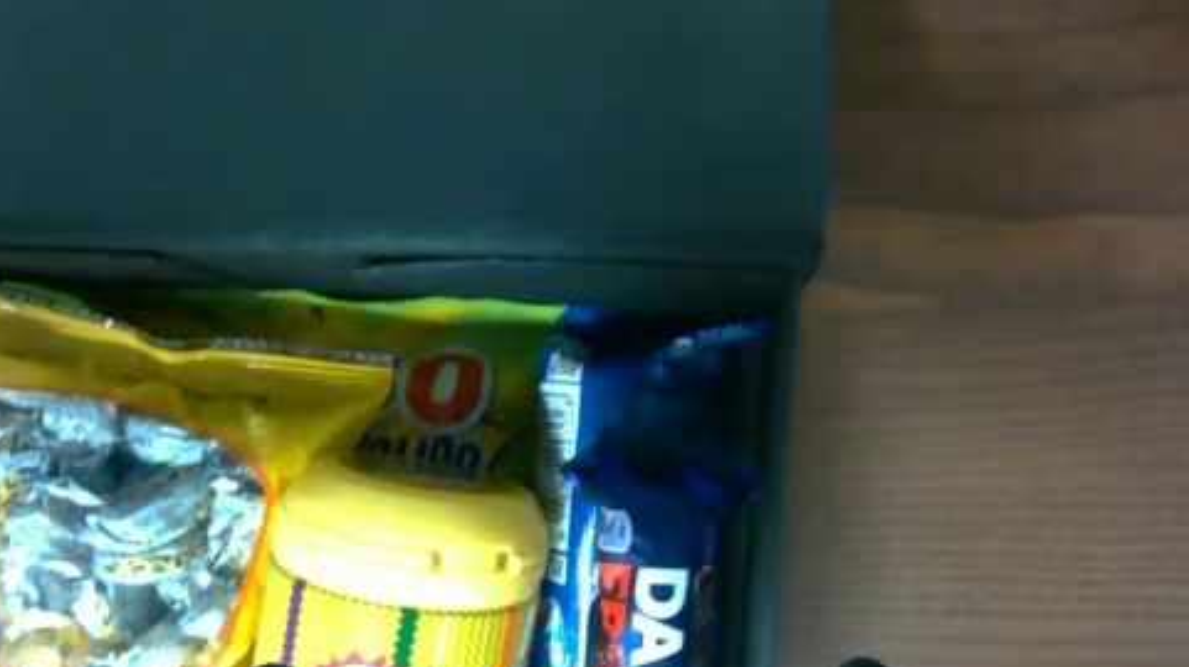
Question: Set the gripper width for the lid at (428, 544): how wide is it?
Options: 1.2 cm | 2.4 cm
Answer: 2.4 cm

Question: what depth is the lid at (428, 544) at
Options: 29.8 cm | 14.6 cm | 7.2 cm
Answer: 14.6 cm

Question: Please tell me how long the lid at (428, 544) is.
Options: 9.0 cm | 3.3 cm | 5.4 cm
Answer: 5.4 cm

